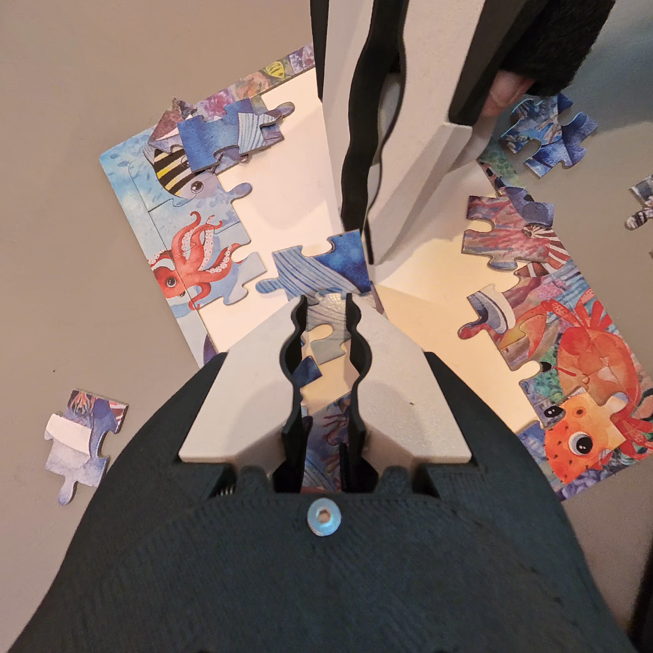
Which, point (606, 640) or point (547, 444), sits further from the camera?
point (547, 444)

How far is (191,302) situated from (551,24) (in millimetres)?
181

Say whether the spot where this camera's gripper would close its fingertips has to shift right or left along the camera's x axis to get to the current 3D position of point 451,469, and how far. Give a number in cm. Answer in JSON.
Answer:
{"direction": "right", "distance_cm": 2.8}

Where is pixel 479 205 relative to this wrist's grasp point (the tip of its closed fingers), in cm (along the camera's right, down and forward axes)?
(8.9, -5.5, 0.8)

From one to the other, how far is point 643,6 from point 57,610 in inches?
14.05

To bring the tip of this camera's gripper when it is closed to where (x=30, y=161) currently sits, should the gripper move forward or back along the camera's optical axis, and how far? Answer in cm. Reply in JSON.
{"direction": "forward", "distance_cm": 2.1}

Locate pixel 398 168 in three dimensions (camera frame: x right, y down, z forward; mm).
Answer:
(27, -58, 101)

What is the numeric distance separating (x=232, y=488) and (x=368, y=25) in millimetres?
147

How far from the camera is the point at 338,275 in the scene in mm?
160

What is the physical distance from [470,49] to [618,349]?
169 millimetres

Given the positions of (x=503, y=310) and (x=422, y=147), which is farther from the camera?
(x=503, y=310)

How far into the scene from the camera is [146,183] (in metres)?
0.17

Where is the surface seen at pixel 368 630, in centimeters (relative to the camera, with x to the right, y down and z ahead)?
(0.6, 4.2, 3.8)

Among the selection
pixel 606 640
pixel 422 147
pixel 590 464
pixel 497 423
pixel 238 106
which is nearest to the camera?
pixel 606 640

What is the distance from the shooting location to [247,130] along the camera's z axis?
6.49 inches

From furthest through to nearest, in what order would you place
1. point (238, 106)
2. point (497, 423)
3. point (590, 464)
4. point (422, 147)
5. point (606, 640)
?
point (238, 106) > point (590, 464) > point (422, 147) > point (497, 423) > point (606, 640)

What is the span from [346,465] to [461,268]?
128 millimetres

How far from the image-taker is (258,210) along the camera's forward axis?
0.17 metres

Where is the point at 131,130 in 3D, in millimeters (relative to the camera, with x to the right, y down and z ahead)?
(-122, -123, 172)

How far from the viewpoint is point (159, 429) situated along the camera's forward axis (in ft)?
0.22

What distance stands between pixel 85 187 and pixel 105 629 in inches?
8.61

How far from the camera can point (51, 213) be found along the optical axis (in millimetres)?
169

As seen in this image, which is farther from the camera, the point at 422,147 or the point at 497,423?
the point at 422,147

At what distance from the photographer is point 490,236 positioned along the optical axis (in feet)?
0.52

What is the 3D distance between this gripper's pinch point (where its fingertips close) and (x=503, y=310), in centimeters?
10.0

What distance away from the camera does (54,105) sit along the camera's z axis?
0.574 feet

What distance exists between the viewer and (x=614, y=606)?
0.14m
